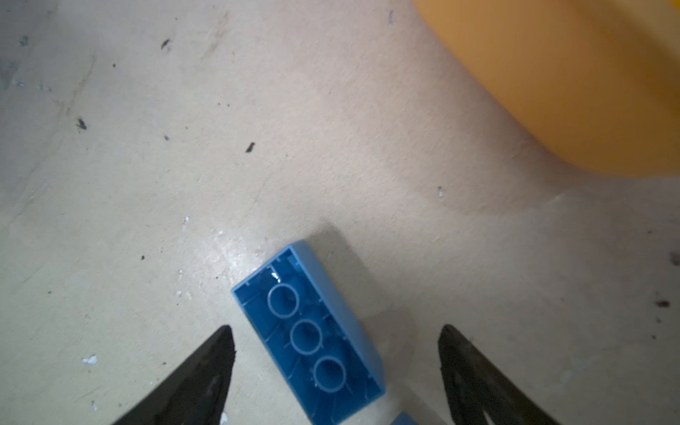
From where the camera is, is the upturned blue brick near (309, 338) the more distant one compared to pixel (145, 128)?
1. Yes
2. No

2.

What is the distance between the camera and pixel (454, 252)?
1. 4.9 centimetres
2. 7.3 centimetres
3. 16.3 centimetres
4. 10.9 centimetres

4.

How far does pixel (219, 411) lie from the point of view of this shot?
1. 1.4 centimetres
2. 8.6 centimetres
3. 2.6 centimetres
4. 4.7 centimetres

2.

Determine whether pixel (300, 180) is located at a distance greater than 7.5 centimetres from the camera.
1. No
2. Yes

2.

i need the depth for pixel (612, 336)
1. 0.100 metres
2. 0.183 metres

1.

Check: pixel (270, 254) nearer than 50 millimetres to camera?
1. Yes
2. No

2.

